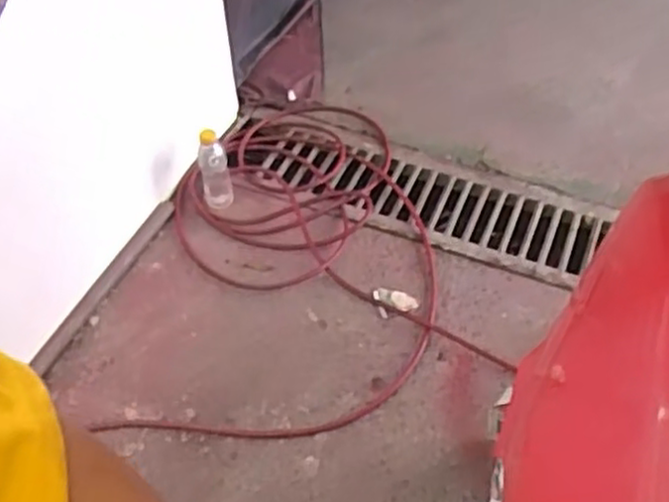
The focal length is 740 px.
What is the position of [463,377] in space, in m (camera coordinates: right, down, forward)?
(0.262, 0.256, 1.506)

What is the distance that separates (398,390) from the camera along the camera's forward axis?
4.859 ft

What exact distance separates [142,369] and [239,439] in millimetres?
292

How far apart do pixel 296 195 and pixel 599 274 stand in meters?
1.073

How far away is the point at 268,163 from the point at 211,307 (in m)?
0.476

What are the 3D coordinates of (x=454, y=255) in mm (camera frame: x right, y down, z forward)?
(278, 10, 1706)

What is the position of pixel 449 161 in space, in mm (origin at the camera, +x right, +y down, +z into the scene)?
(297, -232, 1887)

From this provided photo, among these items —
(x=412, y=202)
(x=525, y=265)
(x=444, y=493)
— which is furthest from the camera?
(x=412, y=202)

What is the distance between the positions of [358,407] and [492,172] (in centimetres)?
73.7

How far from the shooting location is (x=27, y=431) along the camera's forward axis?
0.311 meters

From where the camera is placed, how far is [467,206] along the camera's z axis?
1879 millimetres

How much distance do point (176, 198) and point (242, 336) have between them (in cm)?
41.8

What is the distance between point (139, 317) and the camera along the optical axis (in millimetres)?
1642

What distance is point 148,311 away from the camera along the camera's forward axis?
1.652 meters

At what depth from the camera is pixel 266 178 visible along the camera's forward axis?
6.173 feet

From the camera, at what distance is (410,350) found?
155.2cm

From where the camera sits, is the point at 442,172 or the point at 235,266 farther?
the point at 442,172

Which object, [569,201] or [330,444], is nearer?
[330,444]

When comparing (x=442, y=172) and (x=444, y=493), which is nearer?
(x=444, y=493)

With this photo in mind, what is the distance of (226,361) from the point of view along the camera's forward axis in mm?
1564

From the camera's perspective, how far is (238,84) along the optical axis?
2087 millimetres

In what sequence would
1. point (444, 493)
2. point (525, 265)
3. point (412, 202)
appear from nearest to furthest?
point (444, 493) → point (525, 265) → point (412, 202)

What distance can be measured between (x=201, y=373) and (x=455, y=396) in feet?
1.720
